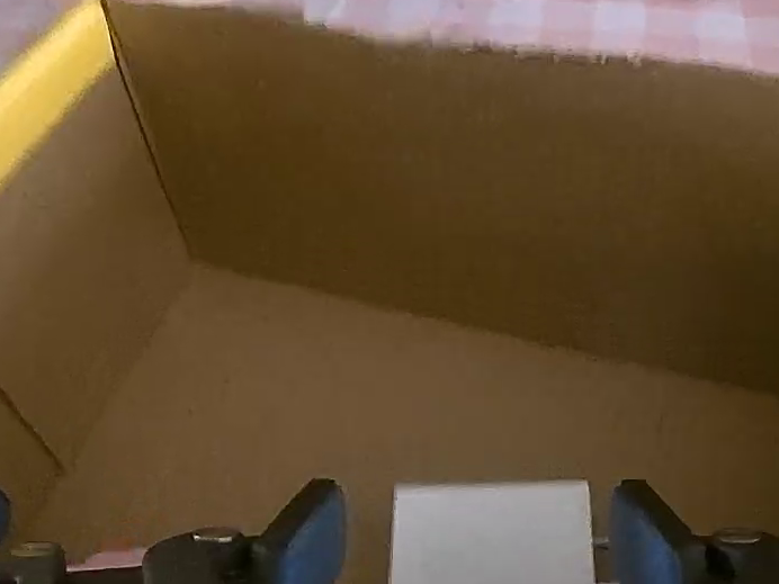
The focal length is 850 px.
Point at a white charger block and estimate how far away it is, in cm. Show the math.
Position in the image: (492, 571)
Opposite edges: (388, 571), (594, 565)
Apparent size = √((594 - 388)² + (571 - 565)²) = 206 px
Actual size ≈ 5.1 cm
Distance = focal length × actual size / apparent size = 850 × 5.1 / 206 = 21.0 cm
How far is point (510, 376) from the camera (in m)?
0.272
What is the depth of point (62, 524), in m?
0.245
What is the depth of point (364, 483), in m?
0.251
